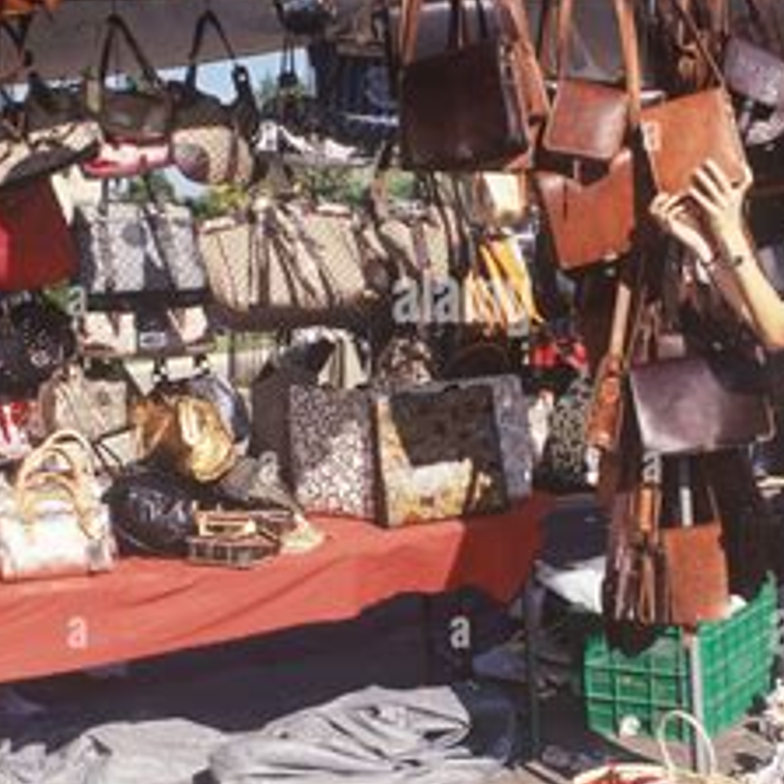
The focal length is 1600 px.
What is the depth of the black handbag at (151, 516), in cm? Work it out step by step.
Opposite edges: (151, 465), (151, 556)
Actual span ≈ 28.3 cm
Span in the image = 556 − 465 = 91 px
Depth = focal length × actual span / span in the image = 1600 × 28.3 / 91 = 497.6 cm
